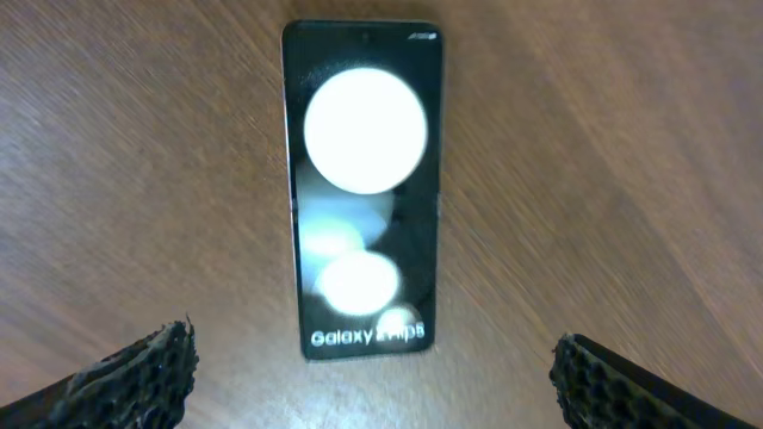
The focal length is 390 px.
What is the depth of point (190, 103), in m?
0.173
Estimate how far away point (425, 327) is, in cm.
21.0
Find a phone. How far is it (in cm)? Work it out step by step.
Pixel: (361, 64)
Opposite edges: (290, 190), (439, 190)
Size in the image = 439 - 290 = 149 px
True size ~ 7.2 cm
Depth = focal length * true size / size in the image = 390 * 7.2 / 149 = 18.8 cm
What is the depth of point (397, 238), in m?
0.195
